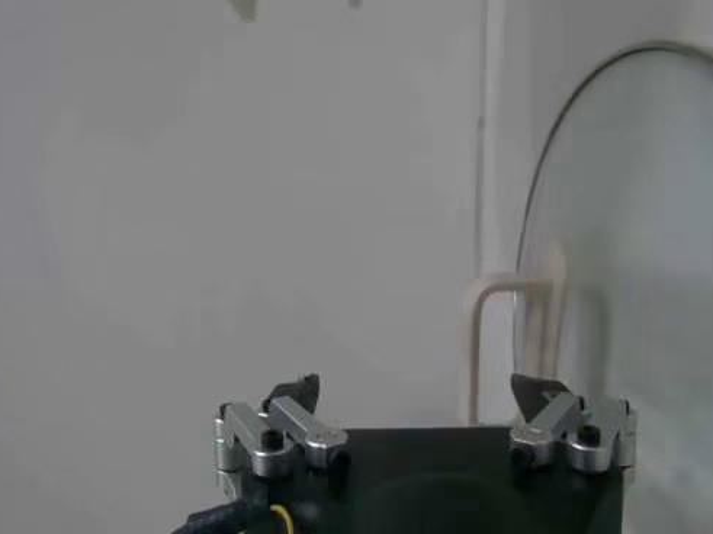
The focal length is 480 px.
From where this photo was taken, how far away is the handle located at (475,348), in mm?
Maybe 551 millimeters.
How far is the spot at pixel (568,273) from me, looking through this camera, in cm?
Estimated at 28.0 centimeters.
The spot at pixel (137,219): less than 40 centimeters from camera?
no
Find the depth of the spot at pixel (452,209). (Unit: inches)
The depth is 22.0 inches.
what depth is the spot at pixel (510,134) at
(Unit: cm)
I'd estimate 42.2 centimeters.
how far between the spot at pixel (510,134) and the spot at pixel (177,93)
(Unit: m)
It's about 0.380 meters.
